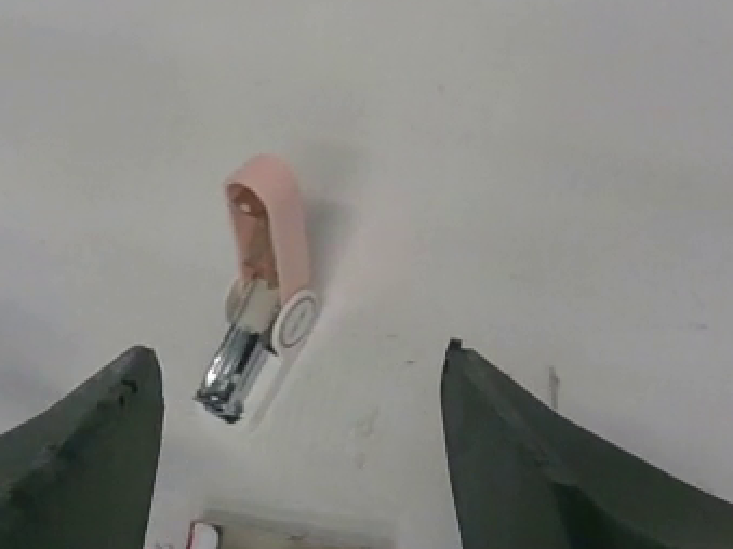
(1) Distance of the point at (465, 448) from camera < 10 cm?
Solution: no
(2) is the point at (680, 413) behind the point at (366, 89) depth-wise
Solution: no
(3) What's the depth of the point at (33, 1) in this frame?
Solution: 42.4 cm
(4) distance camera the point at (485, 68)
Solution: 33.3 cm
